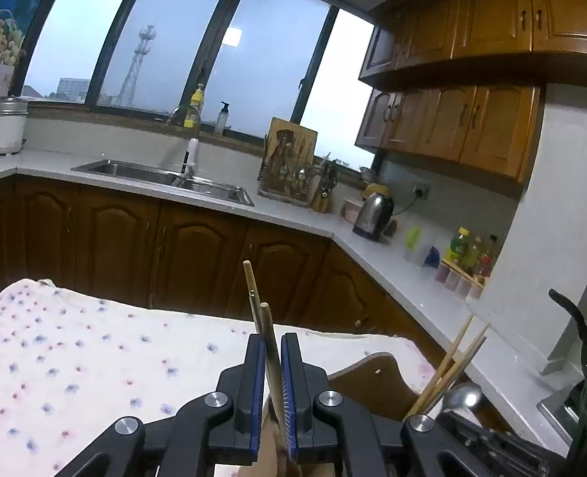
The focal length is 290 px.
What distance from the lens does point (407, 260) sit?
4.029ft

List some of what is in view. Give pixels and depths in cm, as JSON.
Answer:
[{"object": "floral cloth", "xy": [53, 385], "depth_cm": 20.3}]

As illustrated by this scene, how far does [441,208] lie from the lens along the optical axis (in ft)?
4.629

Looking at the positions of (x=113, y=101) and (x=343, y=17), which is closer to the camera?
(x=113, y=101)

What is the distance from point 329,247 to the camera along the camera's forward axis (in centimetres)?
127.2

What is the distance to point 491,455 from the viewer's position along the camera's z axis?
11.8 cm

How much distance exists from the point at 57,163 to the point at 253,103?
3.793 feet

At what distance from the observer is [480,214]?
1.158m

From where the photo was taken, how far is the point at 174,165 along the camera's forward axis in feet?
4.833

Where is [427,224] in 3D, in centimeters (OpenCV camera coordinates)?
(72.5, -8.5, 148.1)

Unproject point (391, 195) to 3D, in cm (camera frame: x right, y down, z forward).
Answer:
(63.5, -28.4, 183.6)

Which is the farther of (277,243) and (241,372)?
(277,243)

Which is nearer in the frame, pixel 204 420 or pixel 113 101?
pixel 204 420

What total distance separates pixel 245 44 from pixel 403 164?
1.246 meters

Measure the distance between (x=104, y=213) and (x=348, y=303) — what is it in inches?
37.95

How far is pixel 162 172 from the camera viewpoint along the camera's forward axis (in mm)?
1383

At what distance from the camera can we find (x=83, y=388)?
22.1 centimetres

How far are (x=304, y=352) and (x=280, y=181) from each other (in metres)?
1.174
